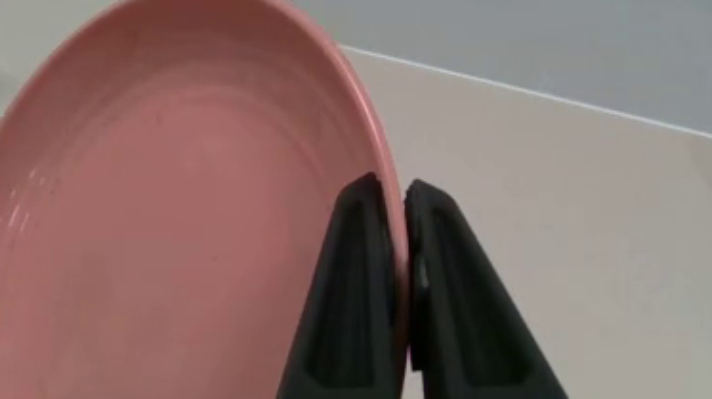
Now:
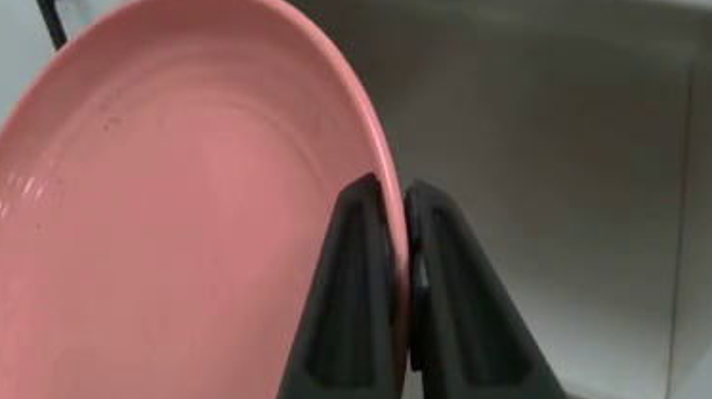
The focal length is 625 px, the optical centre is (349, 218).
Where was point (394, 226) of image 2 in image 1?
on the gripper
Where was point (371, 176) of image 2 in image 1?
on the gripper
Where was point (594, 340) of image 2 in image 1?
out of view
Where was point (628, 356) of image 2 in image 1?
out of view
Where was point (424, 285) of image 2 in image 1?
on the gripper
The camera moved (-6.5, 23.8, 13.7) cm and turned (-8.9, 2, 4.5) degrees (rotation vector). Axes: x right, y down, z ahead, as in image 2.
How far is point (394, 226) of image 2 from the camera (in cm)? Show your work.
Same point in image 1: it moves with the camera, so can't triangulate
Depth ≈ 10.5 cm
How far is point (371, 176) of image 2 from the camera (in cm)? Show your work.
Same point in image 1: it moves with the camera, so can't triangulate
Depth ≈ 11.5 cm
